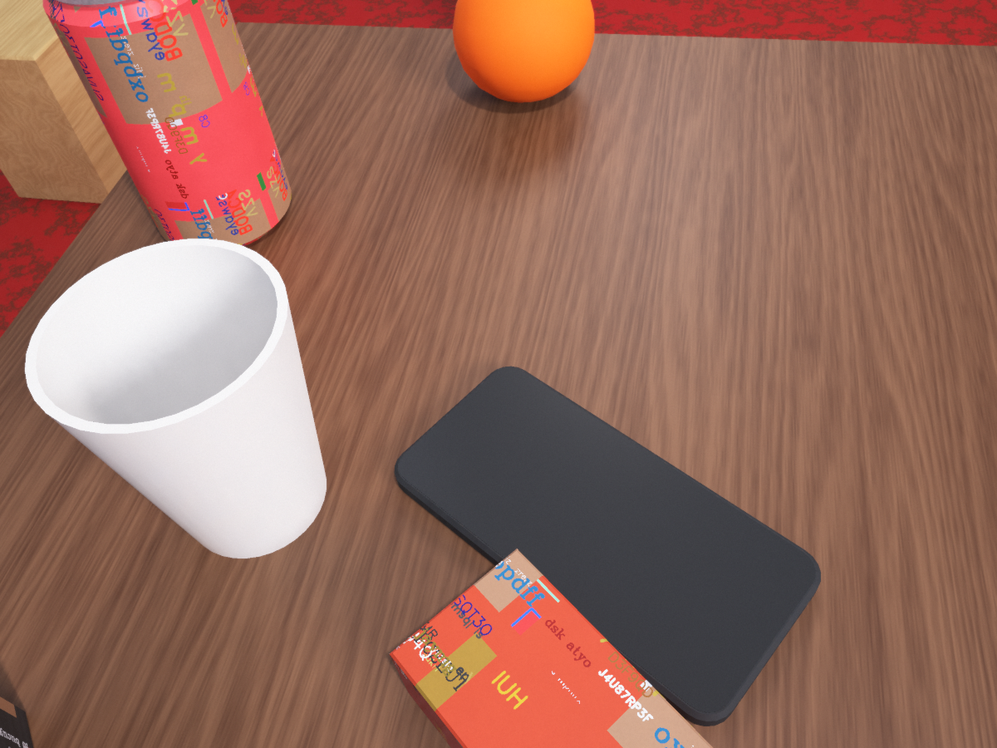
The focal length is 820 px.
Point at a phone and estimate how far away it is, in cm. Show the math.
Position in the image: (615, 537)
Opposite edges: (458, 403), (771, 655)
Apparent size = √((771 - 458)² + (655 - 403)²) = 402 px
Real size ≈ 14.2 cm
Depth = focal length × real size / apparent size = 820 × 14.2 / 402 = 29.0 cm
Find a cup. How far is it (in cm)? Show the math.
Position in the image: (172, 361)
Opposite edges: (85, 276), (326, 480)
Apparent size = √((326 - 85)² + (480 - 276)²) = 316 px
Real size ≈ 10.5 cm
Depth = focal length × real size / apparent size = 820 × 10.5 / 316 = 27.2 cm
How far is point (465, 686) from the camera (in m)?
0.226
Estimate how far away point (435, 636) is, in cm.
23.6
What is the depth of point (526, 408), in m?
0.318
